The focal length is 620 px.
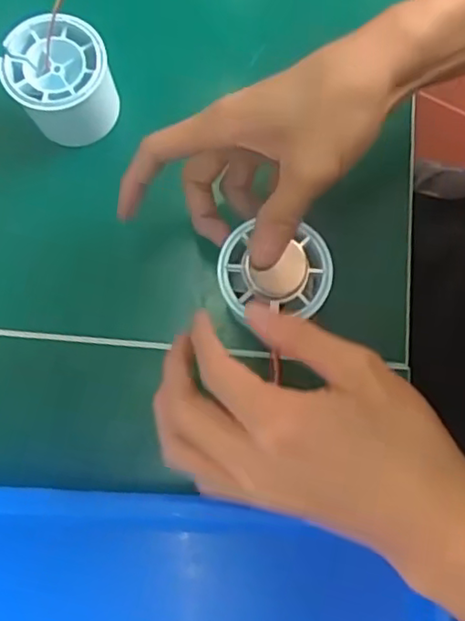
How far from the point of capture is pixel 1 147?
14.48 inches

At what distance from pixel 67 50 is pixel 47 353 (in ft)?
0.546

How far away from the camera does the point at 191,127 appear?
280 mm

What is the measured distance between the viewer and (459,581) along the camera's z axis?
235 mm

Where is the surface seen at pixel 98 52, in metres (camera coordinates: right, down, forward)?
(-0.071, -0.138, 0.326)

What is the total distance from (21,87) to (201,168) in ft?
0.344

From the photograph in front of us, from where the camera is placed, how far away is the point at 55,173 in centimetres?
37.1

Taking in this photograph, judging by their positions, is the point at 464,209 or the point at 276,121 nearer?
the point at 276,121

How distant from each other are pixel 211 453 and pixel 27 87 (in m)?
0.214

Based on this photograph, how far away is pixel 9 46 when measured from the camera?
0.327 meters

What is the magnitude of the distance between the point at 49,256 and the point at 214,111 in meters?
0.146

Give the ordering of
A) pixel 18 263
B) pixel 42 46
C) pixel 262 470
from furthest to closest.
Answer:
pixel 18 263 > pixel 42 46 > pixel 262 470

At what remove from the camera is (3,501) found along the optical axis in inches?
12.34

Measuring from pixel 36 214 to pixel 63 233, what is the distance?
0.019m

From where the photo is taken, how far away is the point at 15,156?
0.368m

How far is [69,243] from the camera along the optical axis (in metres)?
0.370

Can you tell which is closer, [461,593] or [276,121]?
[461,593]

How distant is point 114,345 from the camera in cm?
35.3

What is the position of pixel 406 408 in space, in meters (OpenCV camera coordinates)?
(0.067, 0.037, 0.241)

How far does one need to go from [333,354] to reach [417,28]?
0.465 feet

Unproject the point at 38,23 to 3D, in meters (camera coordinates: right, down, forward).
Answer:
(-0.103, -0.153, 0.326)

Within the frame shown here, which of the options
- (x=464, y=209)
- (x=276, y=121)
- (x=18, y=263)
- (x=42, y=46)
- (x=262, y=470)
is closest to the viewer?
(x=262, y=470)
